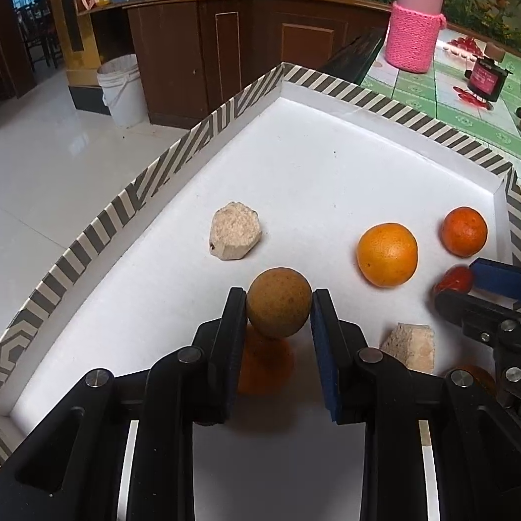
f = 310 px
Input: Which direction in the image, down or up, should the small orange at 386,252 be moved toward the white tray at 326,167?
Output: up
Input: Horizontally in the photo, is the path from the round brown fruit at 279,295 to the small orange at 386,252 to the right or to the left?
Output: right
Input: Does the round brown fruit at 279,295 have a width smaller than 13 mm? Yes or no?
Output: No.
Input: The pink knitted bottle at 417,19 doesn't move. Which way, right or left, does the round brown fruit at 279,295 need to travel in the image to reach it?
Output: right
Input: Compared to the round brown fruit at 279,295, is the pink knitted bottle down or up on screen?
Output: up
